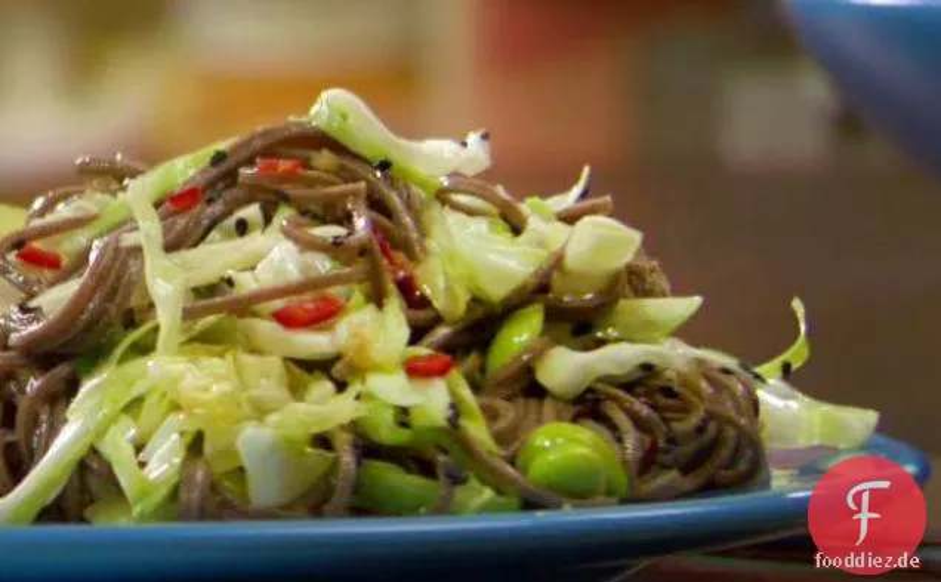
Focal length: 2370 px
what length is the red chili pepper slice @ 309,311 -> About 15 millimetres
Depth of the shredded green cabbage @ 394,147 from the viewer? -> About 531 millimetres
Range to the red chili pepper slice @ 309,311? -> About 487 millimetres
